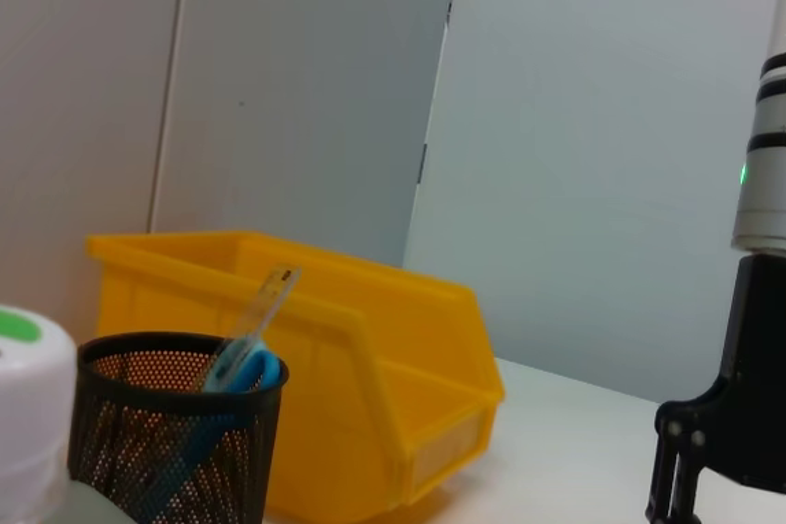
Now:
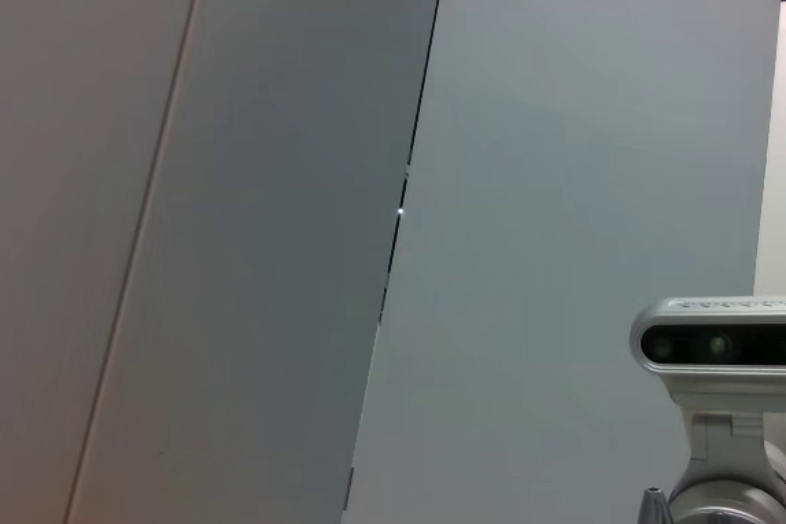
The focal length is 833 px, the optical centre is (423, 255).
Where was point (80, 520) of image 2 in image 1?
[171, 160]
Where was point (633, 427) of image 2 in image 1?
[714, 101]
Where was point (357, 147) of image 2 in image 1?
out of view
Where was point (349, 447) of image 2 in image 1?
[422, 123]
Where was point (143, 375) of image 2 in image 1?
[216, 21]
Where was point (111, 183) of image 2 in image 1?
out of view
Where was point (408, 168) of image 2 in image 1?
out of view
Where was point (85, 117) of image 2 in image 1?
out of view
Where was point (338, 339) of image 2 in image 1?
[409, 8]
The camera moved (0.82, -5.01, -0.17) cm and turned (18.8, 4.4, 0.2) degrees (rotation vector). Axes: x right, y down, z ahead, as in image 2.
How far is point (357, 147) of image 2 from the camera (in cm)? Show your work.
Match in image 1: out of view, so can't triangulate
Estimated depth ≈ 83.9 cm
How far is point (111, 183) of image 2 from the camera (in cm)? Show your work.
Match in image 1: out of view, so can't triangulate
Estimated depth ≈ 53.3 cm
